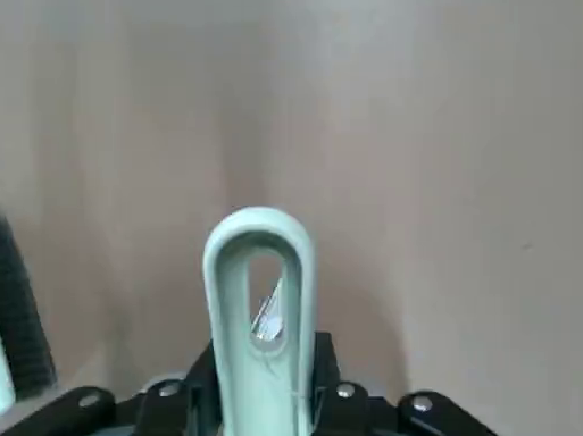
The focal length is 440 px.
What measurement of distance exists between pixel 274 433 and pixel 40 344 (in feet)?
0.92

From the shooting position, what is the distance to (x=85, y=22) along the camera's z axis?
0.34m

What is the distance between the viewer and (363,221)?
1.119ft

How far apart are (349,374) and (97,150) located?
26.7 cm

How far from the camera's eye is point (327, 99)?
13.22 inches

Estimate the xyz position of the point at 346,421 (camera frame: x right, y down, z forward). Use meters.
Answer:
(0.012, 0.044, 0.096)

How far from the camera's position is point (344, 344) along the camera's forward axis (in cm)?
34.9

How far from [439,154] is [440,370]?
169mm

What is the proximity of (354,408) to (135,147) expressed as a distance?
0.30m

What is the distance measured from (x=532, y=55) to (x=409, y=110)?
0.10 metres

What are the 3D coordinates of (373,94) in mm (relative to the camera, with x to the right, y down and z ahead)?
(62, -94, 334)

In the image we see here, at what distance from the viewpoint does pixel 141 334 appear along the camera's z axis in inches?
14.04

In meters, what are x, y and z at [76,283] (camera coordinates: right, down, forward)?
(-0.173, 0.053, 0.357)

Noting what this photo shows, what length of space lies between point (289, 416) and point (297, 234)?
7.3cm

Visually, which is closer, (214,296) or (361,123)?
(214,296)

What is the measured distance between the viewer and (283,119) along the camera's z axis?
1.112ft

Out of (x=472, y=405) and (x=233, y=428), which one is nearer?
(x=233, y=428)

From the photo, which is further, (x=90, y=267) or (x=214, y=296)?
(x=90, y=267)

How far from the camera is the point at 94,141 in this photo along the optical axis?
348mm

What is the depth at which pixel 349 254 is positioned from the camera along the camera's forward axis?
0.34m

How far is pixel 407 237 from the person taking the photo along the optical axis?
0.34 m
